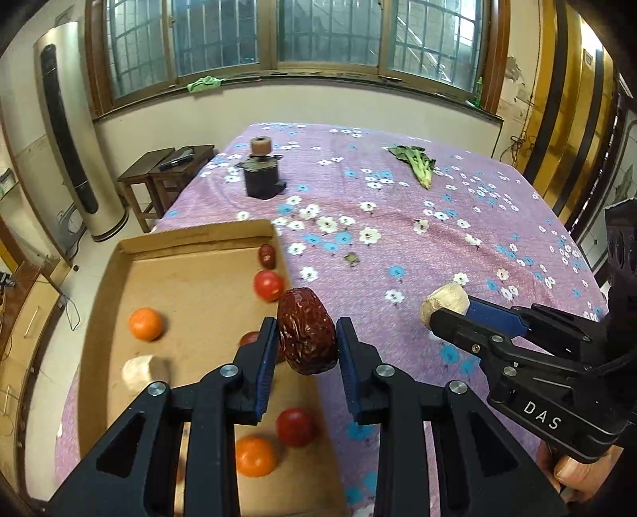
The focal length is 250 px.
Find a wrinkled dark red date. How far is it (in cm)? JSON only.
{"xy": [305, 331], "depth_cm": 10.7}
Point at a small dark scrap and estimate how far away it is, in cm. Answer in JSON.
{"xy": [351, 259], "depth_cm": 29.1}
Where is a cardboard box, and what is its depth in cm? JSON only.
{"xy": [191, 239], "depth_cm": 26.7}
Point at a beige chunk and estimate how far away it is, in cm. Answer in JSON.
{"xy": [143, 370], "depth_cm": 14.7}
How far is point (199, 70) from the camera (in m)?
1.117
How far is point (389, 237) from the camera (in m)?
0.310
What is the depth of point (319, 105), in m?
1.113
